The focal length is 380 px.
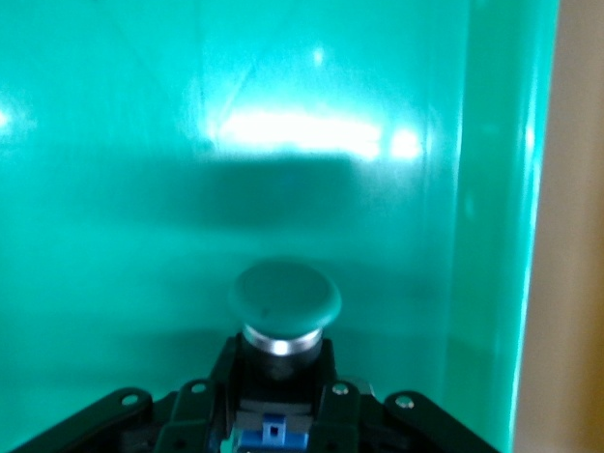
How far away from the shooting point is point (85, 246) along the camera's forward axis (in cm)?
16.0

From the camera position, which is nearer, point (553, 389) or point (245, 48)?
point (245, 48)

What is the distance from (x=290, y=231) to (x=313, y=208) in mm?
14

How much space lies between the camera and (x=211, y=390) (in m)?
0.117

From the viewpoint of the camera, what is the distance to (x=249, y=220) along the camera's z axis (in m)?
0.159

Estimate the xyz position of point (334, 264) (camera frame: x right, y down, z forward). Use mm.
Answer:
(14, 16, 161)

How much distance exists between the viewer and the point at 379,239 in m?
0.160

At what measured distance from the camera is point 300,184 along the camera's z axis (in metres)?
0.156

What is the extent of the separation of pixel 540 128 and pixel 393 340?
103mm

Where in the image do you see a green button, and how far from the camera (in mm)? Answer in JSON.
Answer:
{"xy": [284, 297], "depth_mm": 131}

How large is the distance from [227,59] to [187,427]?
0.425 feet

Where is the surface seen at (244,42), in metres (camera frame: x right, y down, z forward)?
(-0.023, -0.073, 0.147)

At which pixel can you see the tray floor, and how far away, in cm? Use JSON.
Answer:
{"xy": [139, 90], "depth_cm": 15.0}

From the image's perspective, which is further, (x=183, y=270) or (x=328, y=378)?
(x=183, y=270)

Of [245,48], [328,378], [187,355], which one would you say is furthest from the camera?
[187,355]

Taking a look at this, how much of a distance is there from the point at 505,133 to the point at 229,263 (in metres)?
0.122

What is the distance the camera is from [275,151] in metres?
0.154

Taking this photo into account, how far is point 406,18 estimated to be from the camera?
0.145 meters

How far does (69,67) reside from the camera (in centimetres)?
14.9
